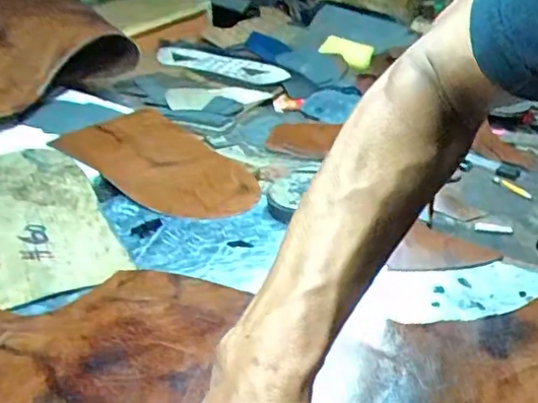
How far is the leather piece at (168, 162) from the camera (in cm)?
74.8
